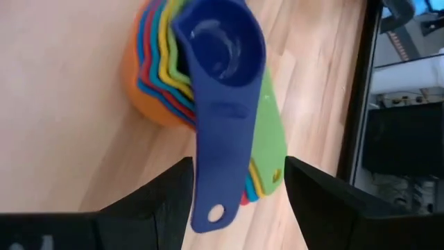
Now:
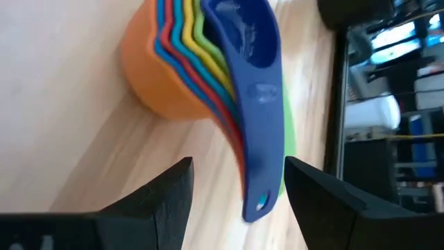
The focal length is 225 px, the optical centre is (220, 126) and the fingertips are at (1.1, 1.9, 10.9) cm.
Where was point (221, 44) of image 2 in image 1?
[191, 74]
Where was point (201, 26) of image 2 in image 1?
[175, 59]
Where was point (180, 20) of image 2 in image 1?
[156, 57]
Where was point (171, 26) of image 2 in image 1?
[150, 65]
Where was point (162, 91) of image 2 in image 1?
[155, 111]
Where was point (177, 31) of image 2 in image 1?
[154, 68]
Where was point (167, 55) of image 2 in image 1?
[150, 89]
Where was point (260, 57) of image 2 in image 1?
[242, 73]
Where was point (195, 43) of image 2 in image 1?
[169, 77]
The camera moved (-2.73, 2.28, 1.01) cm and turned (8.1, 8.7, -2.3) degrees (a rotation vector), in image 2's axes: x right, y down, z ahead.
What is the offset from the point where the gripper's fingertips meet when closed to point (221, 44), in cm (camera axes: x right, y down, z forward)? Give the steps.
In image 1: (191, 74)
Lens distortion: small
Corrected for the turn = (191, 74) rotated by (-8.1, -8.7, 2.3) degrees = (158, 104)
Parallax in x = 158 − 221 = -63 px
Pixels from centre = 158 − 220 = -62 px
Depth = (focal length × move right − pixels from centre × move ahead) ÷ parallax = (225 × (-2.73) − (-62) × 1.01) ÷ (-63) = (-614.25 − (-62.62)) ÷ (-63) = -551.63 ÷ (-63) = 8.8 cm
Right of the camera = (x − centre x) × depth ÷ focal length = (221 − 220) × 8.8 ÷ 225 = 0.0 cm
Down from the camera = (y − centre y) × depth ÷ focal length = (44 − 126) × 8.8 ÷ 225 = -3.2 cm
Offset = (right, down, depth) − fingertips = (0.0, -3.2, 8.8) − (1.1, 1.9, 10.9) = (-1.1, -5.1, -2.1) cm
If I closed now, would that point be between the fingertips? no
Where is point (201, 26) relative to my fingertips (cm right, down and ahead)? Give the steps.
In image 1: (175, 59)
Lens distortion: small
Corrected for the turn = (175, 59) rotated by (-8.1, -8.7, 2.3) degrees = (142, 88)
Parallax in y = 88 − 26 = 62 px
Pixels from centre = 88 − 126 = -38 px
Depth = (focal length × move down − pixels from centre × move ahead) ÷ parallax = (225 × 2.28 − (-38) × 1.01) ÷ 62 = (513 − (-38.38)) ÷ 62 = 551.38 ÷ 62 = 8.9 cm
Right of the camera = (x − centre x) × depth ÷ focal length = (201 − 220) × 8.9 ÷ 225 = -0.8 cm
Down from the camera = (y − centre y) × depth ÷ focal length = (26 − 126) × 8.9 ÷ 225 = -4.0 cm
Offset = (right, down, depth) − fingertips = (-0.8, -4.0, 8.9) − (1.1, 1.9, 10.9) = (-1.9, -5.9, -2.0) cm
If I closed now, would that point be between the fingertips? no
